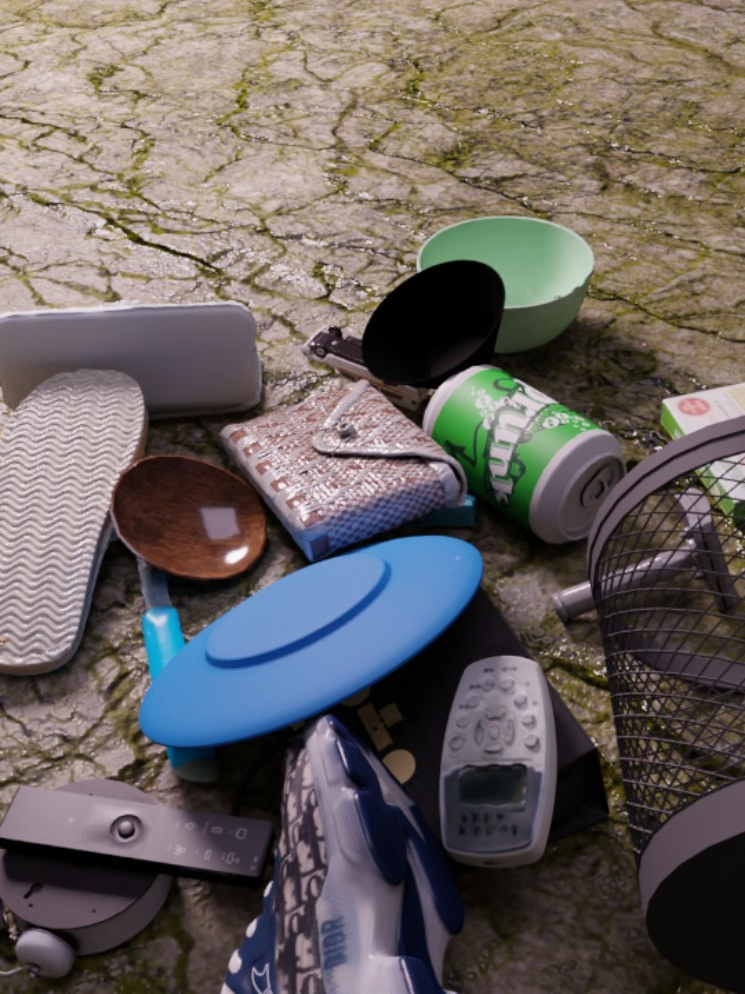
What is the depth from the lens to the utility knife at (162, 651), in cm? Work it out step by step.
Edges: (139, 558), (199, 783)
Real span parallel to the image plane ≈ 15.4 cm
Apparent span = sqrt((199 - 139)^2 + (783 - 558)^2) = 233 px
Focal length ≈ 1270 px
Distance = focal length * real span / apparent span = 1270 * 15.4 / 233 = 83.9 cm
